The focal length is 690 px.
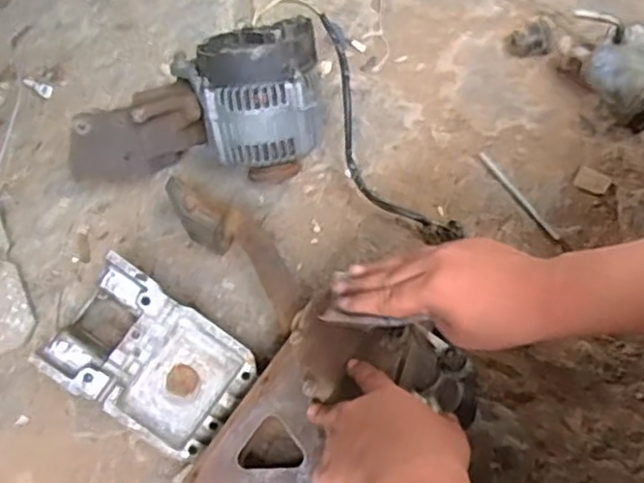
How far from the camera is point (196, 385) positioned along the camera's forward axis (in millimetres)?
736

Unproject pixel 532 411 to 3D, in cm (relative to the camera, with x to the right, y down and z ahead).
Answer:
(22.2, 18.0, 72.6)

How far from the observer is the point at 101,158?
75.4cm

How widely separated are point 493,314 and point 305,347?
0.180 m

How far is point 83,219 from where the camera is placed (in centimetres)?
82.9

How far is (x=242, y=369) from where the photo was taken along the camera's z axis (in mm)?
725

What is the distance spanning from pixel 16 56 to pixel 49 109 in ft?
0.322

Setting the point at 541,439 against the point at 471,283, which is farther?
the point at 541,439

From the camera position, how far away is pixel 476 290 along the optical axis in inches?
19.27

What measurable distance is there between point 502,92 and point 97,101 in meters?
0.520

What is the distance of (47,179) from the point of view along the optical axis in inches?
33.19

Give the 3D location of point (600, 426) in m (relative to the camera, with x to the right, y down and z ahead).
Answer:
(0.290, 0.193, 0.717)

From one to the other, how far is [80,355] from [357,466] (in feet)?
1.366

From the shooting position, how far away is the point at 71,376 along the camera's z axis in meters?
0.694

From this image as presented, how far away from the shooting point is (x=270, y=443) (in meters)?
0.730

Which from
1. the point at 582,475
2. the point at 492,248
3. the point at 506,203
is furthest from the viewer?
the point at 506,203

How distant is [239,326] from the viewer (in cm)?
77.0

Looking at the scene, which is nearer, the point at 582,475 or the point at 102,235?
the point at 582,475

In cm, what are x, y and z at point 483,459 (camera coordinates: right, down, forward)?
(16.6, 22.3, 70.6)

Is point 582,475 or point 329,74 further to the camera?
point 329,74

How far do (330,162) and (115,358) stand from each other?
0.343 metres

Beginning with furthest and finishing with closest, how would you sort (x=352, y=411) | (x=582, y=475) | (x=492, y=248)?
(x=582, y=475) → (x=492, y=248) → (x=352, y=411)

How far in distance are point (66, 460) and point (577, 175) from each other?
2.171ft
